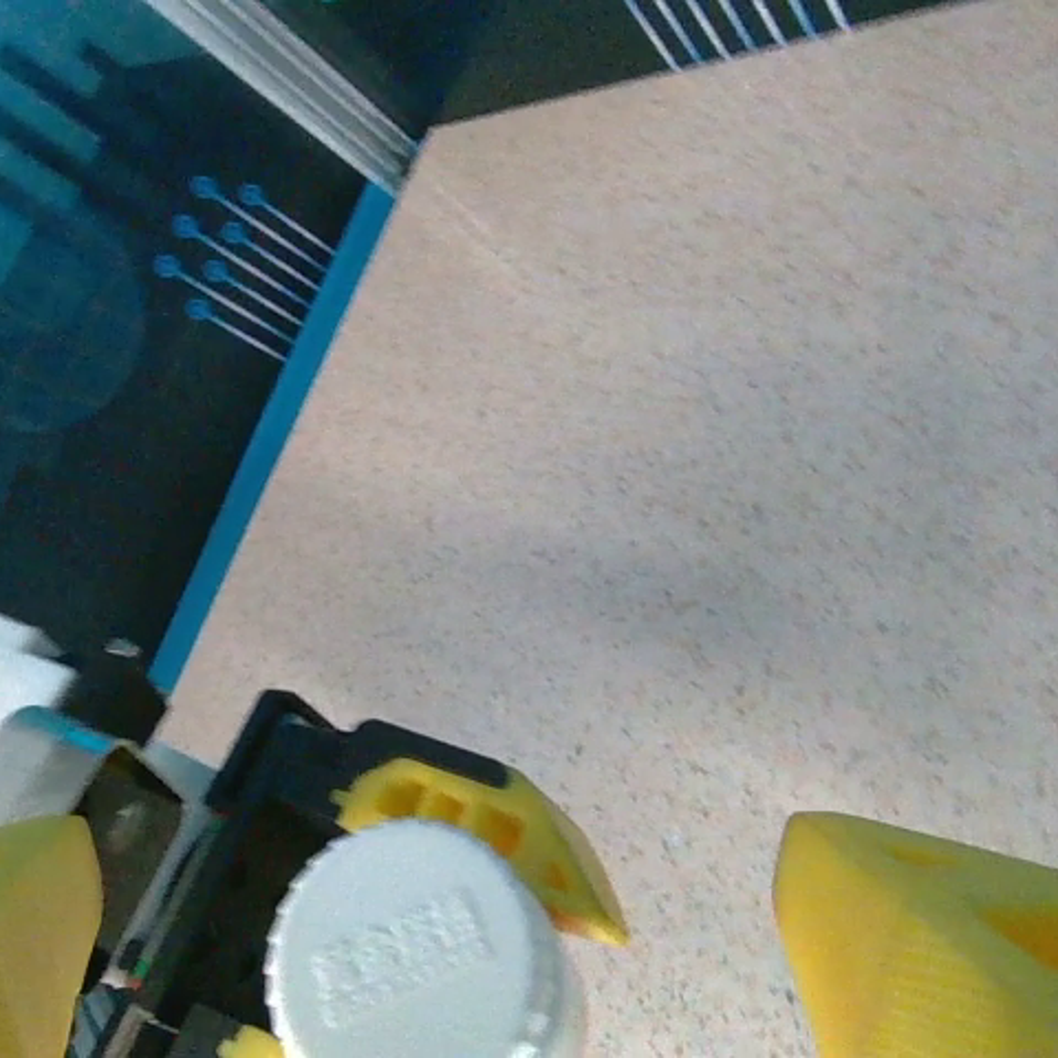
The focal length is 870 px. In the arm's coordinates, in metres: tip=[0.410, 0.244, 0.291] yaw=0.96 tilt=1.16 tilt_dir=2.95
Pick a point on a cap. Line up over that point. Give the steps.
Cap: at (419, 962)
Spot straight below the gripper: (1046, 977)
Error right in the picture ≈ -0.028 m
Error up in the picture ≈ -0.007 m
Picture right, in the arm's axes = (cos(yaw), sin(yaw)) = (cos(0.96), sin(0.96)) = (0.574, 0.819)
Picture up, in the arm's axes = (-sin(yaw), cos(yaw)) = (-0.819, 0.574)
Move = error right * picture right + error up * picture up = -0.028 * (0.574, 0.819) + (-0.007) * (-0.819, 0.574) = (-0.010, -0.027) m
New position = tip + move = (0.410, 0.244) + (-0.010, -0.027) = (0.400, 0.217) m
Length of the move = sqrt((-0.010)^2 + (-0.027)^2) = 0.029 m
Lined up to begin with (within 0.02 m)? 0.029 >= 0.02, so no
